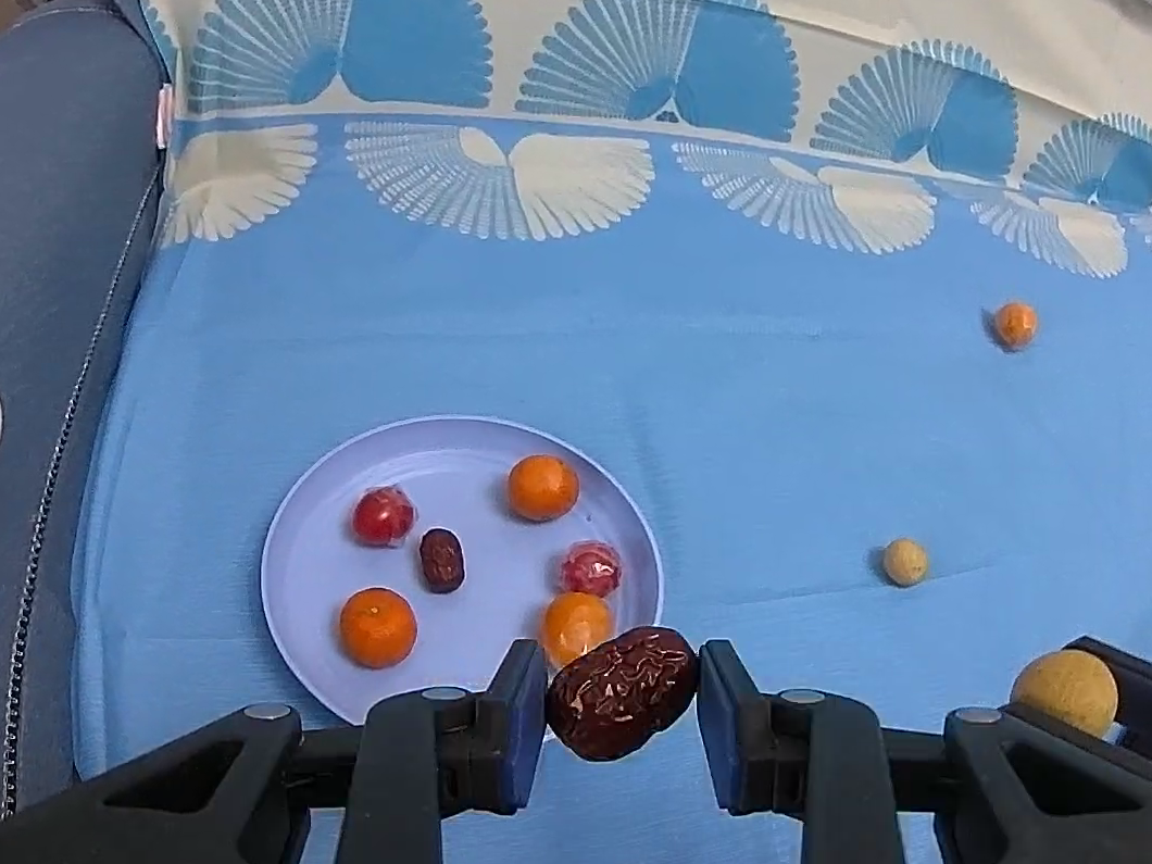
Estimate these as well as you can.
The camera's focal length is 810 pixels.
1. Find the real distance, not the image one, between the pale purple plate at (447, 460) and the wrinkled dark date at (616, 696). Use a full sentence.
As the crow flies, the pale purple plate at (447, 460) to the wrinkled dark date at (616, 696) is 0.325 m.
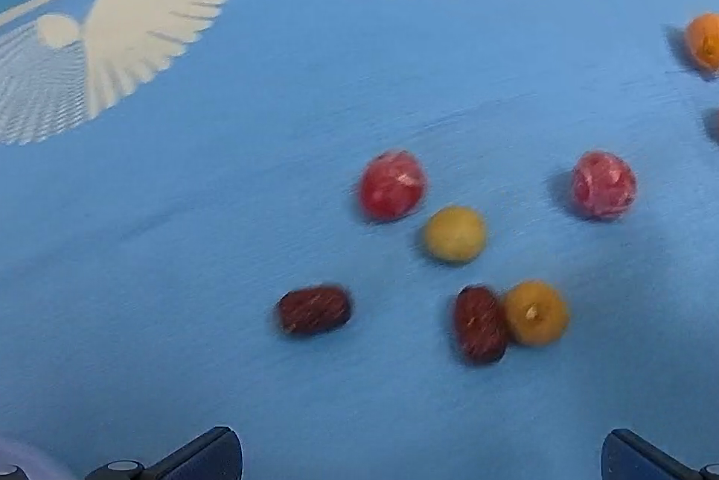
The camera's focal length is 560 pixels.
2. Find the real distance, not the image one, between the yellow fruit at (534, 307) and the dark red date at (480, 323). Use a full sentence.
As the crow flies, the yellow fruit at (534, 307) to the dark red date at (480, 323) is 0.023 m.
